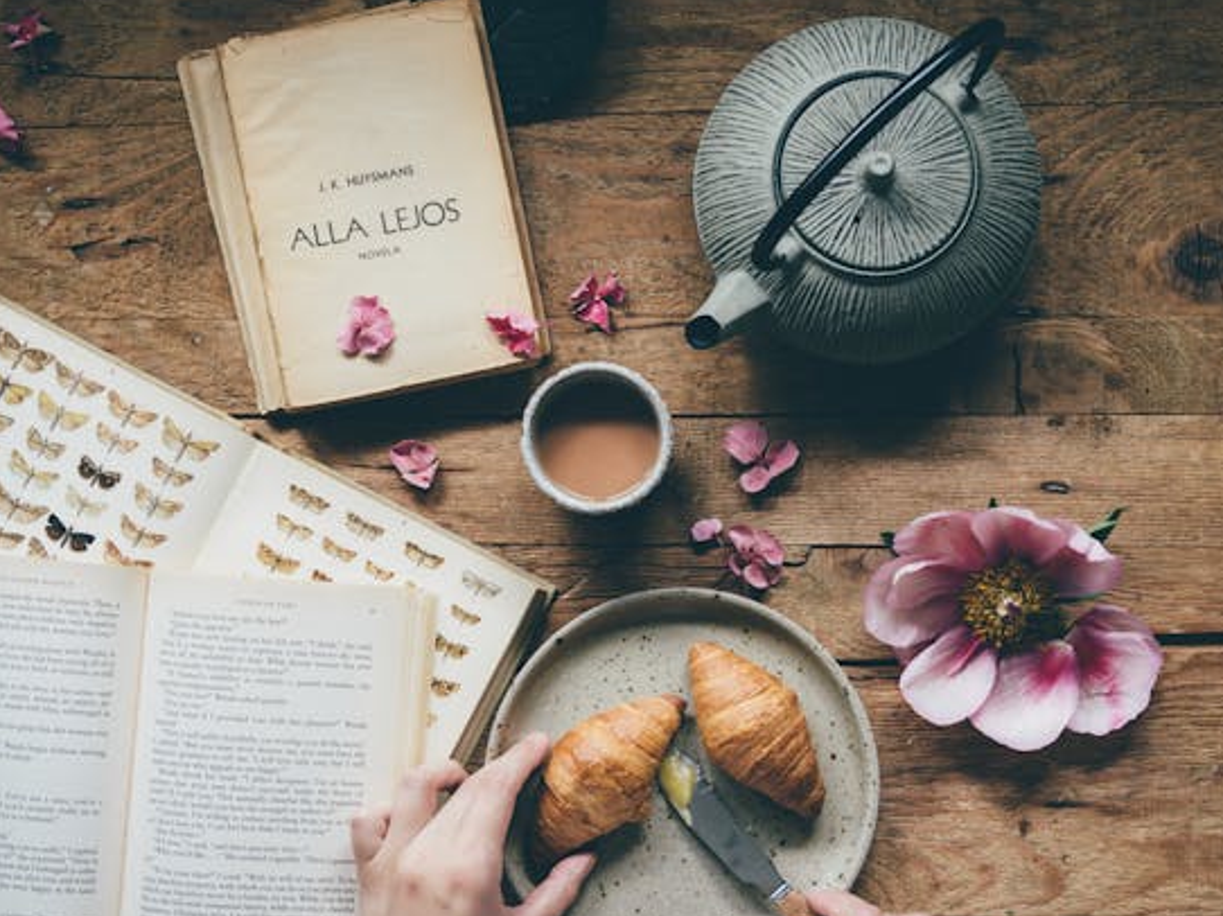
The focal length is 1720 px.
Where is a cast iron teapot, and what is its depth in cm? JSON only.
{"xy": [867, 188], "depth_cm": 80.3}
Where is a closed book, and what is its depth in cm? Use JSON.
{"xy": [364, 199], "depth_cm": 90.3}
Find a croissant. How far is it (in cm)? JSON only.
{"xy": [754, 729], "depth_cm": 85.4}
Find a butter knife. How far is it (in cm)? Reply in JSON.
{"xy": [745, 853], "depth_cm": 88.2}
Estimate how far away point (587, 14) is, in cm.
89.1
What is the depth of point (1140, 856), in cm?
90.6
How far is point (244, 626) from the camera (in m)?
0.906
